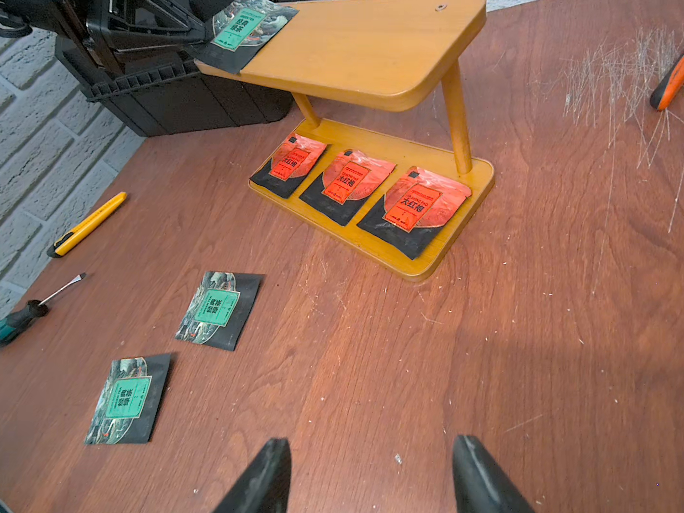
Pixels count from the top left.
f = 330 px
What's the z-distance of the reds located at x=346, y=182 from the camera?
(1) 36.7 centimeters (2) 19.1 centimeters
=> 1
how far sideways is the reds located at x=346, y=182 from the tool tip
(1) 3.3 centimeters right (2) 3.3 centimeters left
=> 2
